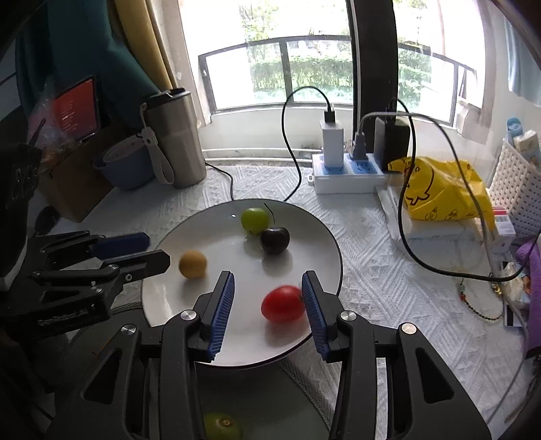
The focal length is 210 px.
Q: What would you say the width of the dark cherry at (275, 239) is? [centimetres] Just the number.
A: 2.7
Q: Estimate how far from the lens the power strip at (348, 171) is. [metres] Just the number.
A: 0.254
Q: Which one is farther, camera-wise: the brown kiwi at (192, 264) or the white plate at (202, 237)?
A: white plate
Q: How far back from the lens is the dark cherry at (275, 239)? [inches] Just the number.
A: 7.4
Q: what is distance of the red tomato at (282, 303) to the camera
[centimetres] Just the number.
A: 13.1
